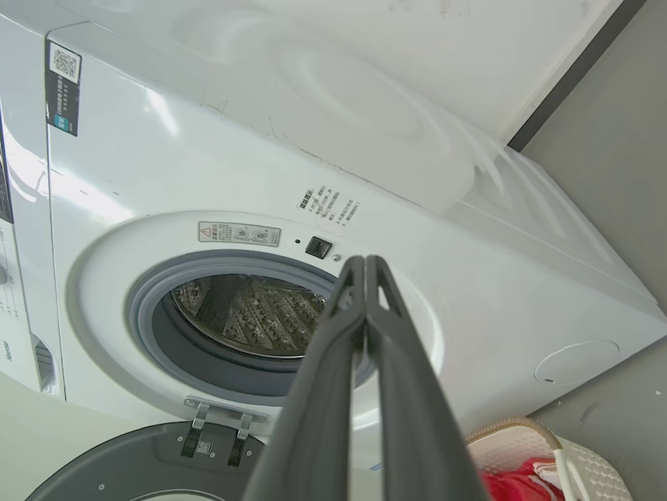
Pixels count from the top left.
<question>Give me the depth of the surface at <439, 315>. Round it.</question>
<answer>Approximately 0.39 m</answer>
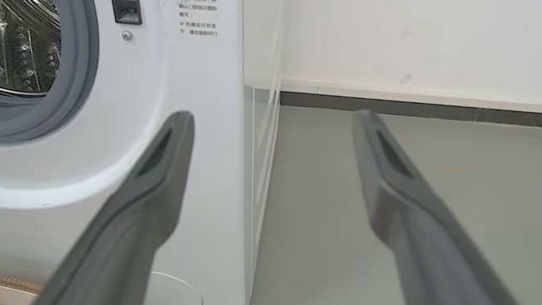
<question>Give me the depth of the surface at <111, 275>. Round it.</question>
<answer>Approximately 0.07 m</answer>
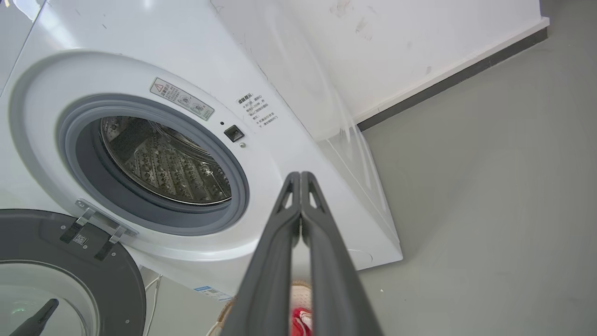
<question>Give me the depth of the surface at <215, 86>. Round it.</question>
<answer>Approximately 0.28 m</answer>
